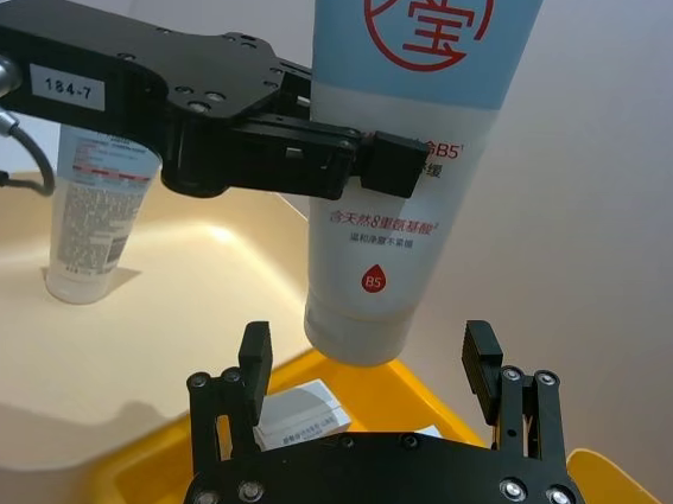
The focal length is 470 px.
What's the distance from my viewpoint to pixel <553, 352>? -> around 41 cm
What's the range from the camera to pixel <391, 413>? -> around 40 cm
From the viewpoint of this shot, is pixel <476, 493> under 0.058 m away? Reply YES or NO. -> NO
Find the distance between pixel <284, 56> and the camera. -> around 54 cm
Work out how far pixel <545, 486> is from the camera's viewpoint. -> around 11 cm
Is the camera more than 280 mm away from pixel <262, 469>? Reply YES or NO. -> NO
